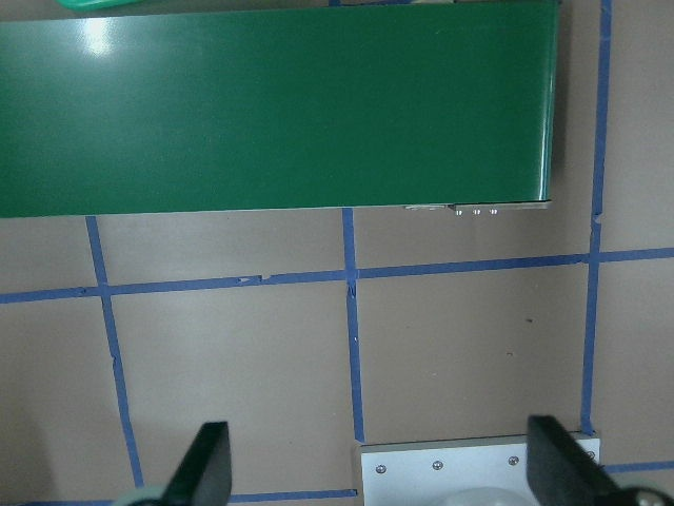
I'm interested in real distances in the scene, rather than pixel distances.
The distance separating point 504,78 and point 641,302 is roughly 277 mm.
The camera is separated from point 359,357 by 504 mm.
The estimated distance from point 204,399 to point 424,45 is 400 mm.
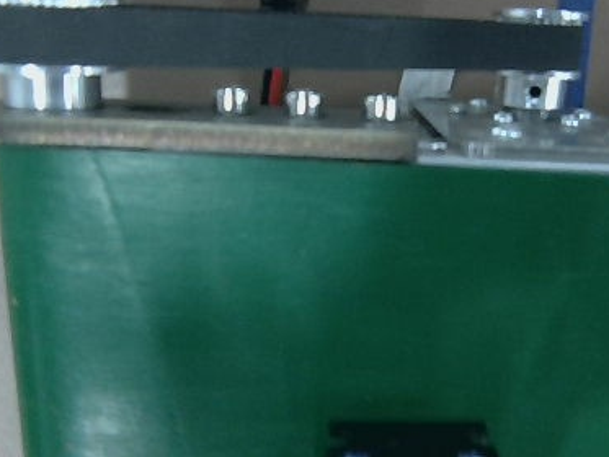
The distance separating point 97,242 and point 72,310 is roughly 15 mm.
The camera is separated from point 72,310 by 151 mm.
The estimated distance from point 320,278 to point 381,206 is 19 mm.
